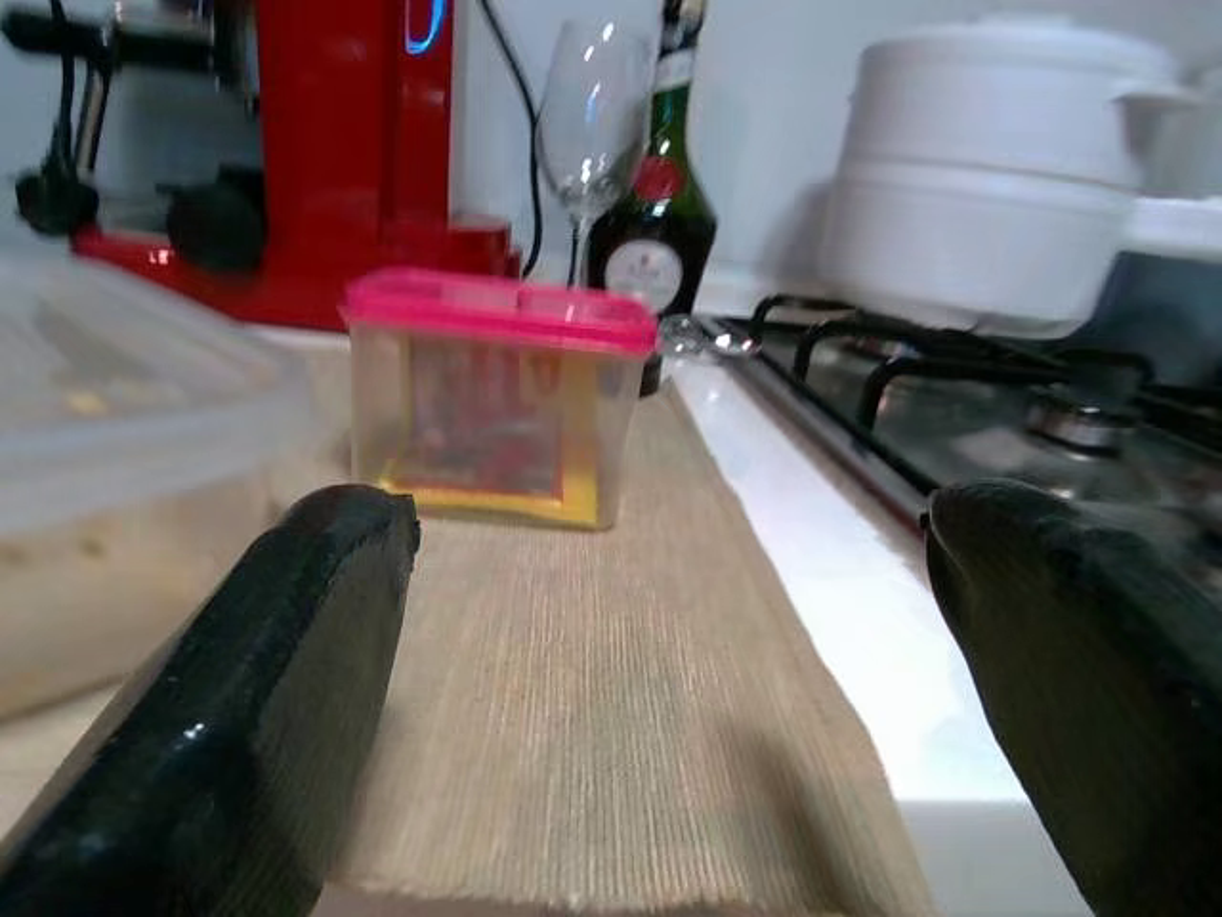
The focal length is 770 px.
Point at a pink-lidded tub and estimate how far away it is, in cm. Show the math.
Location: (501, 398)
Edges: (351, 381), (630, 413)
Size in pixels = √((630 − 351)² + (413 − 381)²) = 281 px
True size ≈ 8.8 cm
Depth = focal length × true size ÷ size in pixels = 770 × 8.8 ÷ 281 = 24.1 cm
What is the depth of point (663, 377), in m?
0.405
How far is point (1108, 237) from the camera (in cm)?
47.0
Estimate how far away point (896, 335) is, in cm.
50.6
